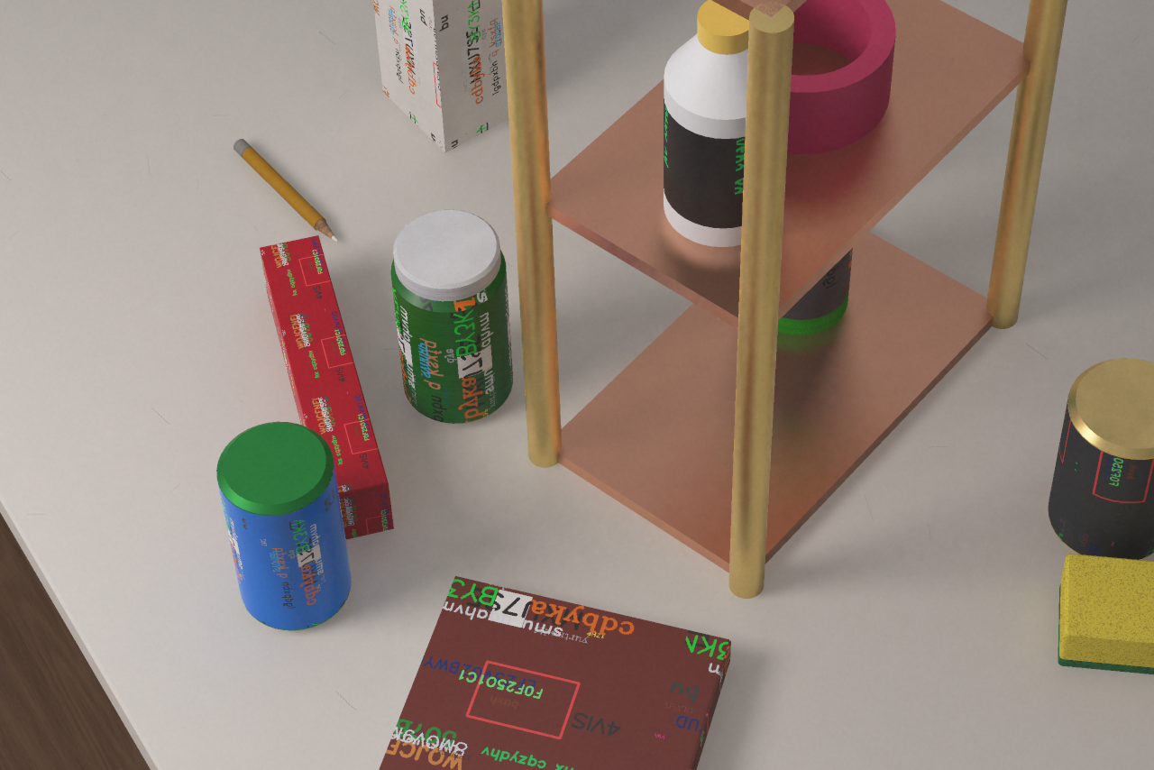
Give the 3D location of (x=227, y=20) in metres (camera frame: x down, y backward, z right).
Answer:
(-0.259, -1.941, -0.248)

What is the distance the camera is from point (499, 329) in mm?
1651

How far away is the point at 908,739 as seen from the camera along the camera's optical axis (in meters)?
1.55

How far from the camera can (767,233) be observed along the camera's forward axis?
4.491 feet

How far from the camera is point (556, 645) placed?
1.57 m

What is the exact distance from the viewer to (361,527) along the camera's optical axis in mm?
1643

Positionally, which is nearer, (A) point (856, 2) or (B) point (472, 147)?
(A) point (856, 2)

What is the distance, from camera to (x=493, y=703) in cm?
154.8

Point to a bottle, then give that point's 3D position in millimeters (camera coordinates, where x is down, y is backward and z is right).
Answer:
(707, 129), at (-132, -1412, 67)

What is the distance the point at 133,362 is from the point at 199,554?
16.1cm

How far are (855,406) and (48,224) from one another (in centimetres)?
55.2

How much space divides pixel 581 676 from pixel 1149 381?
36.8 cm

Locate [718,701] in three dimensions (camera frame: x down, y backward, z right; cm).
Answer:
(18.2, -157.0, 8.2)

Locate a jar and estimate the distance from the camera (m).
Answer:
(452, 316), 1.618 m

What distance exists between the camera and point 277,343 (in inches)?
68.86

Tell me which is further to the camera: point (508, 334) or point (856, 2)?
point (508, 334)

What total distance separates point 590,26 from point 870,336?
0.35 meters

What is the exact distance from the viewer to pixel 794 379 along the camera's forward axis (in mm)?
1708

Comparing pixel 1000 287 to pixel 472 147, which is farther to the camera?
pixel 472 147
